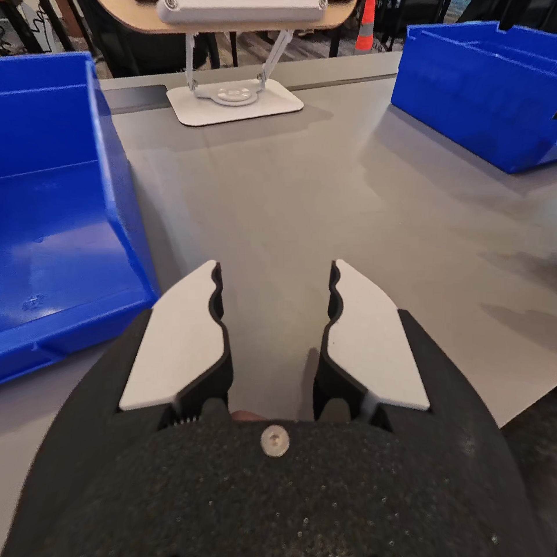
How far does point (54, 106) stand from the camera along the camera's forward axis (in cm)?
24.9

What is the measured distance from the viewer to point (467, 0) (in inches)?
163.20

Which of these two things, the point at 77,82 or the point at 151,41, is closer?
the point at 77,82

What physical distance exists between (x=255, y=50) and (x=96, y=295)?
4260 millimetres

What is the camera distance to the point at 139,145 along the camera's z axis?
1.111 feet

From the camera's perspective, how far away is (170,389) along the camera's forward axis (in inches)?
2.47

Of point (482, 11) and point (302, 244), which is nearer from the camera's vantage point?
point (302, 244)

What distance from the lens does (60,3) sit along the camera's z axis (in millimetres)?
2795

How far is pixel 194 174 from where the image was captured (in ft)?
0.993

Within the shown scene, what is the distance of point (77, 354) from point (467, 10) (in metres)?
4.410

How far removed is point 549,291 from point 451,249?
8.6cm

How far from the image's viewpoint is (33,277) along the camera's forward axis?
0.667 feet

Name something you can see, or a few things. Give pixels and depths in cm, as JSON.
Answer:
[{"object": "blue bin", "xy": [105, 180], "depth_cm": 12.0}, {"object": "grey table", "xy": [286, 195], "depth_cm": 28.3}]

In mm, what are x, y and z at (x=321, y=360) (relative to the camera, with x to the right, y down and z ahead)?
(14, 26, 73)

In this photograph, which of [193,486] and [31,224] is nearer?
[193,486]

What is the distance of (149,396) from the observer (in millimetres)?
61

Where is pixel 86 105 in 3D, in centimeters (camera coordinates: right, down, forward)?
(-21.2, -19.1, 25.8)

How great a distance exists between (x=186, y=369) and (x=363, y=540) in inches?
2.08
